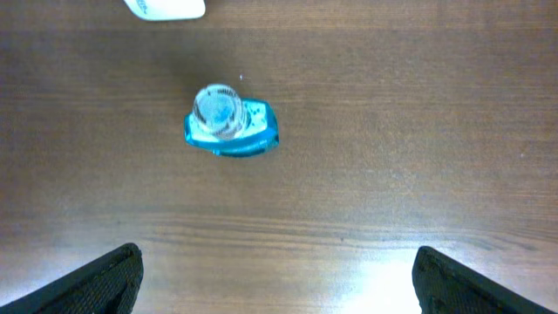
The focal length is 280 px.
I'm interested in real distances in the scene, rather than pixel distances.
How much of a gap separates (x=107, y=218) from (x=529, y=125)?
537 mm

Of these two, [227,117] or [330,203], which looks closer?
[227,117]

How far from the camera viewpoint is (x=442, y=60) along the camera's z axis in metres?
0.355

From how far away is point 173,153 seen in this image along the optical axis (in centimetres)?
35.2

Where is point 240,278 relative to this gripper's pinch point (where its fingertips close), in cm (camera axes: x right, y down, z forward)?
(-4.4, 11.3, 24.7)

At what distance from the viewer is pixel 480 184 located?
0.345 metres

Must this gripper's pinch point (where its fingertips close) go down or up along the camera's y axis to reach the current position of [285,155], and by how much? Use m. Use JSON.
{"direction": "up", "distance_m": 0.036}

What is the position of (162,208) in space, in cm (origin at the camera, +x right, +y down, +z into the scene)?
(-14.0, 6.4, 34.8)

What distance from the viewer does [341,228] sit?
0.344m

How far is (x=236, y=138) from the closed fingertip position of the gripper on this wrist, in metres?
0.137

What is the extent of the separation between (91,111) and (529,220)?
559 millimetres

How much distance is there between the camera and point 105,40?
361 mm

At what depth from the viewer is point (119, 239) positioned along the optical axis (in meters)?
0.346

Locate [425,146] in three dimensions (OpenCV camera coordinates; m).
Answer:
(0.184, -0.012, 0.349)

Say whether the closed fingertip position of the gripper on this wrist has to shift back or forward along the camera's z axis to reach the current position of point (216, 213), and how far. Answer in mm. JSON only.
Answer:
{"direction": "forward", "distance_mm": 252}

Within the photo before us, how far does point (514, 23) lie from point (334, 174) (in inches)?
11.90

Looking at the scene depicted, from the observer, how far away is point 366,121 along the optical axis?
351 millimetres

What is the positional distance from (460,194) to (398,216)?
8.2 cm

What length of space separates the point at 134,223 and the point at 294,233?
0.645ft

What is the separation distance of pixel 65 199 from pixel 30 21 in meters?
0.235

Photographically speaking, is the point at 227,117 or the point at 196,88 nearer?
the point at 227,117

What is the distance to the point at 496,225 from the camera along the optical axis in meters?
0.342

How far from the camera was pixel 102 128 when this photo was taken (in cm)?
35.4

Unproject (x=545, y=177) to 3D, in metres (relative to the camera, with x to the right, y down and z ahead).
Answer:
(0.331, 0.026, 0.345)

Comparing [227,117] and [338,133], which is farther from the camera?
[338,133]
